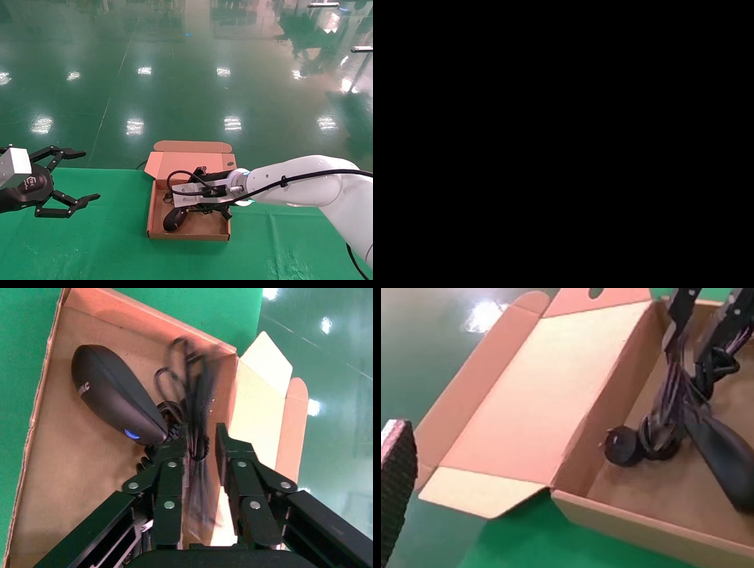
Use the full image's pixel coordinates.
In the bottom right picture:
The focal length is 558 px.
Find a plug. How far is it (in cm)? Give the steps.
Pixel: (619, 443)
Edges: (615, 427), (628, 466)
Span in the image = √((628 - 615)² + (466 - 427)²) = 41 px
Actual span ≈ 3.7 cm
Depth = focal length · actual span / span in the image = 558 · 3.7 / 41 = 50.4 cm
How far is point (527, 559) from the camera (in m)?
0.496
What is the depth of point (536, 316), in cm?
69.5
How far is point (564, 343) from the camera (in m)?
0.628
